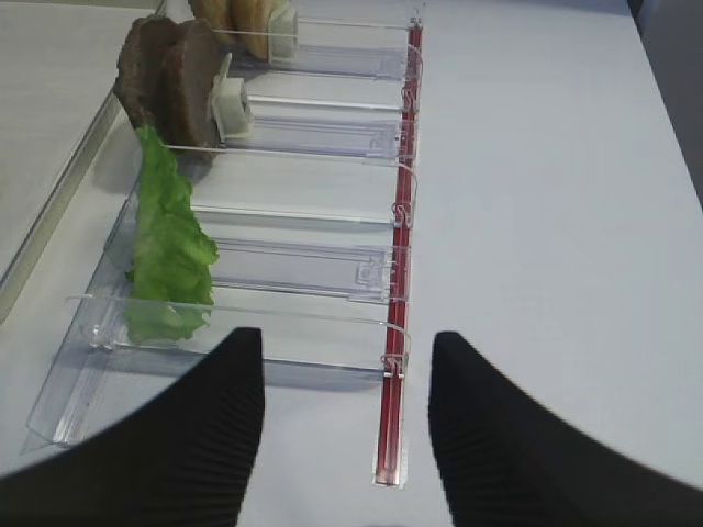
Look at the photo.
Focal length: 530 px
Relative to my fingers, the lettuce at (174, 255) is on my left.
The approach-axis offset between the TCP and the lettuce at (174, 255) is 144 millimeters.
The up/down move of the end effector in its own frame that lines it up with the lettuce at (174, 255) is 34 millimeters down.
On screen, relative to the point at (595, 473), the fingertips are higher.
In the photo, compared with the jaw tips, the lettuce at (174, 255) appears higher.
